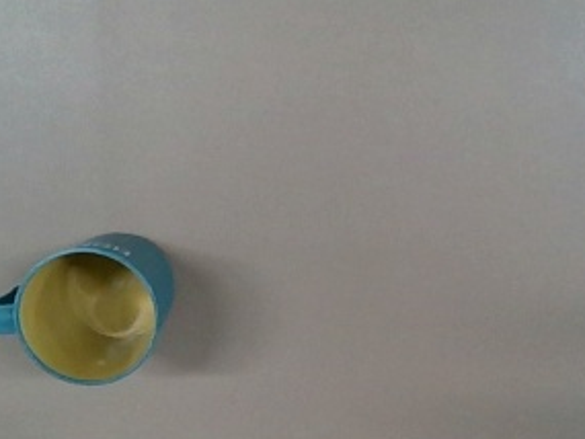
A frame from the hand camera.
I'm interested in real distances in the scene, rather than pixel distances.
As the crow flies, point 520,360 to point 524,333 is 1.9 centimetres.
The image puts point 524,333 at a depth of 54.7 centimetres.
Looking through the camera, point 518,437 is about 55.6 centimetres away.
Point 189,341 lies at roughly 55.4 centimetres from the camera.
From where the picture was taken, point 520,360 is about 54.9 centimetres away.
